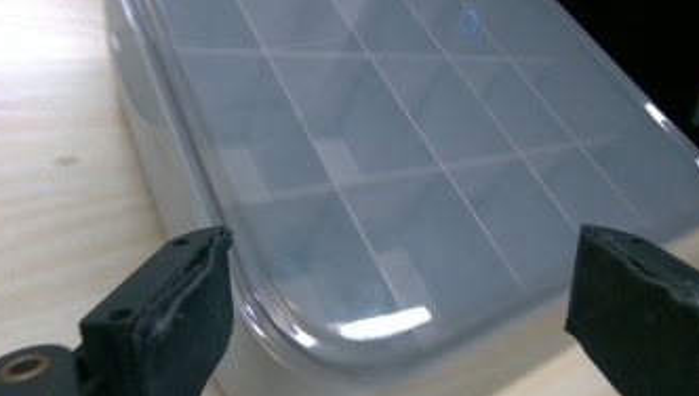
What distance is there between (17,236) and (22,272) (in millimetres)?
16

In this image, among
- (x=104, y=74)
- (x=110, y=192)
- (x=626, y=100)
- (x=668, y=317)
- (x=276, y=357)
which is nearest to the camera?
(x=668, y=317)

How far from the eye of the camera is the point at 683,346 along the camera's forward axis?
6.5cm

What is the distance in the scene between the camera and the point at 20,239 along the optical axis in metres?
0.186

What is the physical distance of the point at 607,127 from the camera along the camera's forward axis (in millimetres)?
281

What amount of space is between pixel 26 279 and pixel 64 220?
2.9cm

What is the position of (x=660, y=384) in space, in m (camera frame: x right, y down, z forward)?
(0.050, 0.030, 0.070)

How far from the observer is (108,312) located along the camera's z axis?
64 millimetres

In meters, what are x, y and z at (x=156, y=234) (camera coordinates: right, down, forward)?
(-0.087, 0.017, 0.208)

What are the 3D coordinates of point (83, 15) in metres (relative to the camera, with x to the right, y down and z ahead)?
(-0.153, -0.105, 0.272)

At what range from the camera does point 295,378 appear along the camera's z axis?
12.6cm

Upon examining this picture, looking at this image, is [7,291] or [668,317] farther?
[7,291]

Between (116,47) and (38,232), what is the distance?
0.087 m

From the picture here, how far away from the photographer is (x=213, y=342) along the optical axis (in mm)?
84

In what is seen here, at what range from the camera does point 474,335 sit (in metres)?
0.150

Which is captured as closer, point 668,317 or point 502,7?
point 668,317

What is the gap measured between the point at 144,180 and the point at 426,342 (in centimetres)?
15.7

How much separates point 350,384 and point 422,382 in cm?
10.0

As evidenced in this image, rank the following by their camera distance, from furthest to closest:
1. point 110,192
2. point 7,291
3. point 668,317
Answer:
1. point 110,192
2. point 7,291
3. point 668,317

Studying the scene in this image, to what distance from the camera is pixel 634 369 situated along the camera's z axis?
7.6cm

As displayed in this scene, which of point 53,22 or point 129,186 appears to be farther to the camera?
point 53,22

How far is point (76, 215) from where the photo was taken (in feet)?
0.655

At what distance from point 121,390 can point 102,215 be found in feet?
0.535
